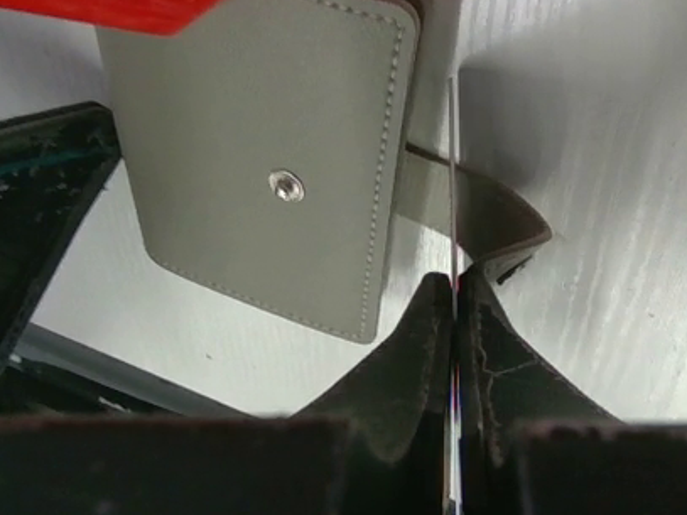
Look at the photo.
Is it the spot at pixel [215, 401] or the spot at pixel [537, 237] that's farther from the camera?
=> spot at pixel [215, 401]
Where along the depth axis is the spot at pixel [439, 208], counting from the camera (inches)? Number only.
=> 6.9
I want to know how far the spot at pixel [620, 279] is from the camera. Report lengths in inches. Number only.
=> 6.5
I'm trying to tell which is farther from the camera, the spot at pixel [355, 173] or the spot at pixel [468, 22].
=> spot at pixel [355, 173]
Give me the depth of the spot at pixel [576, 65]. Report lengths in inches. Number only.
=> 5.3
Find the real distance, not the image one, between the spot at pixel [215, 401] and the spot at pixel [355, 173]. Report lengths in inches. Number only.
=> 7.1
